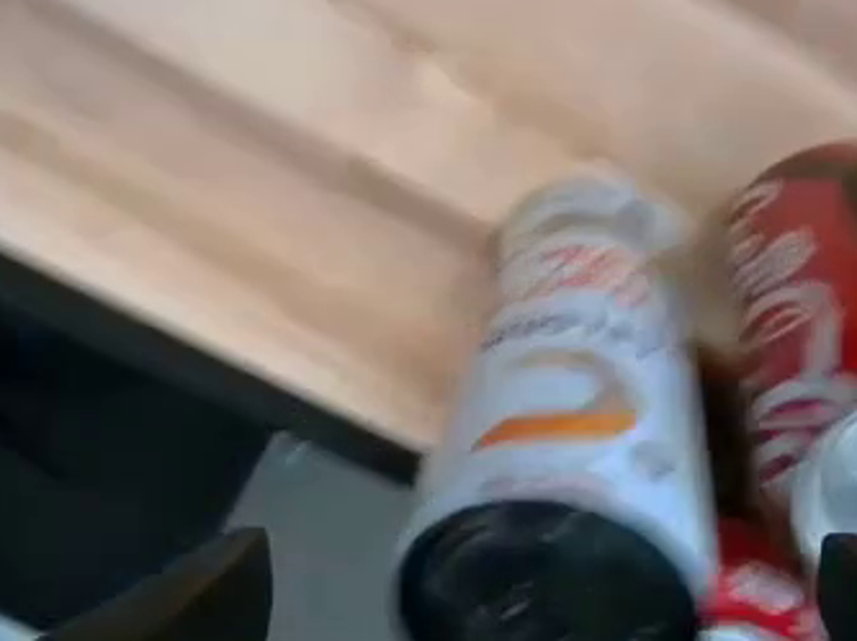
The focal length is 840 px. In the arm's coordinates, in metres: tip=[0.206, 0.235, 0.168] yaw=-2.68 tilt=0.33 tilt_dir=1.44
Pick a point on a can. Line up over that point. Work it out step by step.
Can: pixel (559, 534)
Spot straight below the gripper: (636, 135)
Offset right in the picture ≈ -0.003 m
Offset up in the picture ≈ -0.019 m
Picture right, in the arm's axes = (cos(yaw), sin(yaw)) = (cos(-2.68), sin(-2.68)) = (-0.895, -0.445)
Picture up, in the arm's axes = (-sin(yaw), cos(yaw)) = (0.445, -0.895)
Move = offset right * picture right + offset up * picture up = -0.003 * (-0.895, -0.445) + (-0.019) * (0.445, -0.895) = (-0.006, 0.018) m
Goal = tip + move = (0.206, 0.235) + (-0.006, 0.018) = (0.200, 0.253) m
Length of the move = sqrt((-0.006)^2 + 0.018^2) = 0.019 m
Lined up already (within 0.02 m)? 0.019 < 0.02, so yes
